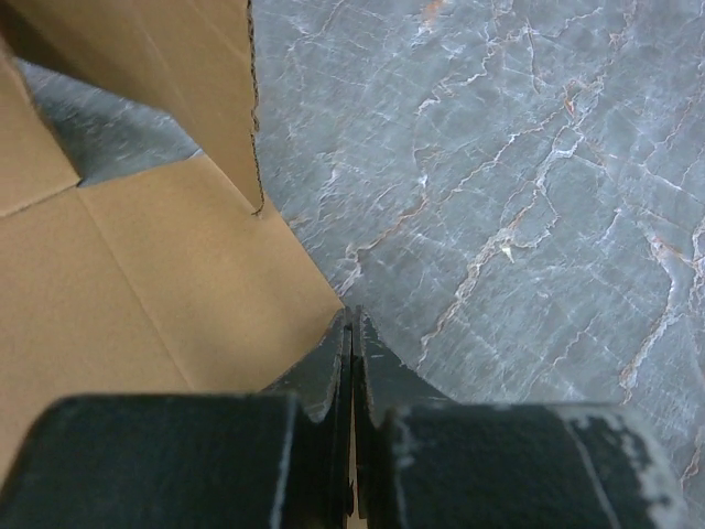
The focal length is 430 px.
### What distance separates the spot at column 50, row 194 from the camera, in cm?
15.5 cm

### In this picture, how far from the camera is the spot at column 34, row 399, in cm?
13.0 cm

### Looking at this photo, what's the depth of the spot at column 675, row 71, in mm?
240 mm

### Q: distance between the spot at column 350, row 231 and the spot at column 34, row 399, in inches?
4.6 in

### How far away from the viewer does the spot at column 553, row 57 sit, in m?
0.228 m

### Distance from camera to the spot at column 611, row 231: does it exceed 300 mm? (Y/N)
N

